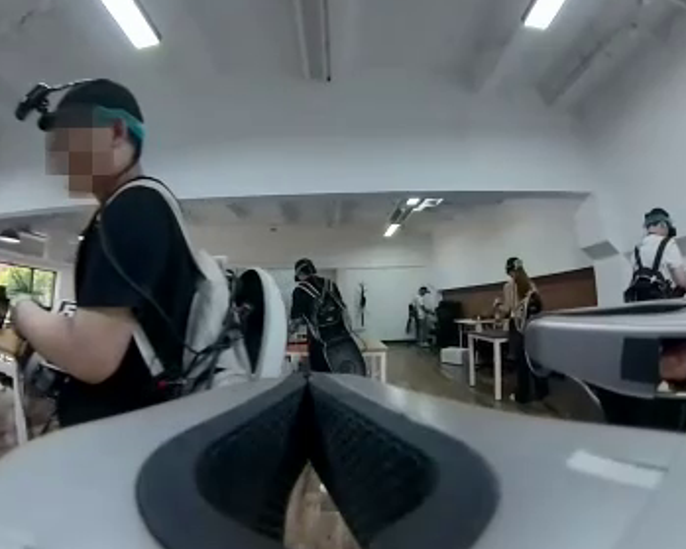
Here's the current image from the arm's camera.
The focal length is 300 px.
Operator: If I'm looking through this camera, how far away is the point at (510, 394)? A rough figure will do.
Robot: About 342 centimeters
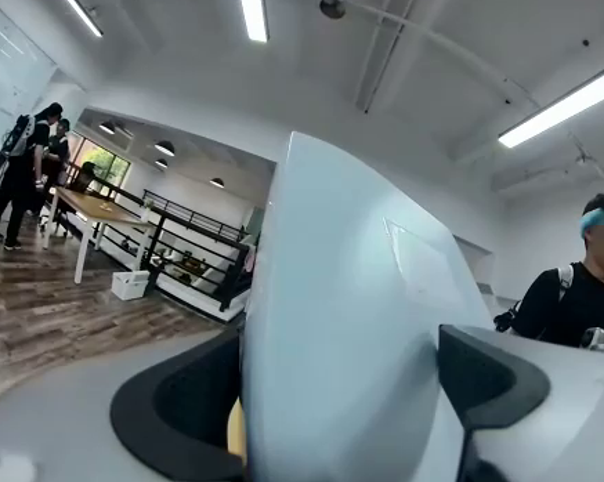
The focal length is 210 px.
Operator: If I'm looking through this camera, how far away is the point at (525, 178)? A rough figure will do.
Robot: About 186 centimeters
